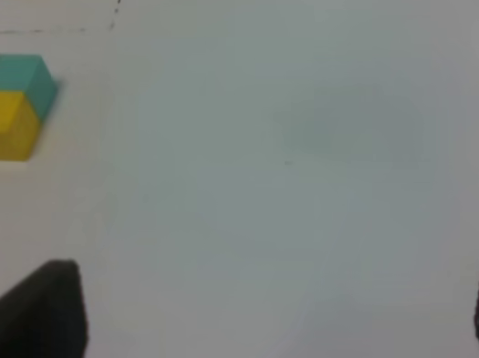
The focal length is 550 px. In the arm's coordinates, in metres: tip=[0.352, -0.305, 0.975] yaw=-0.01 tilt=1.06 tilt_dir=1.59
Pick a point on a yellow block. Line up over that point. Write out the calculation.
Yellow block: at (0, 126)
Spot straight below the gripper: below the image
Error right in the image ~ -0.172 m
Error up in the image ~ 0.178 m
Image right, in the arm's axes = (cos(yaw), sin(yaw)) = (cos(-0.01), sin(-0.01)) = (1.000, -0.010)
Image up, in the arm's axes = (-sin(yaw), cos(yaw)) = (0.010, 1.000)
Move = error right * image right + error up * image up = -0.172 * (1.000, -0.010) + 0.178 * (0.010, 1.000) = (-0.170, 0.180) m
New position = tip + move = (0.352, -0.305) + (-0.170, 0.180) = (0.182, -0.125) m
Length of the move = sqrt((-0.170)**2 + 0.180**2) = 0.248 m
Lined up already (within 0.02 m)? 0.248 >= 0.02, so no
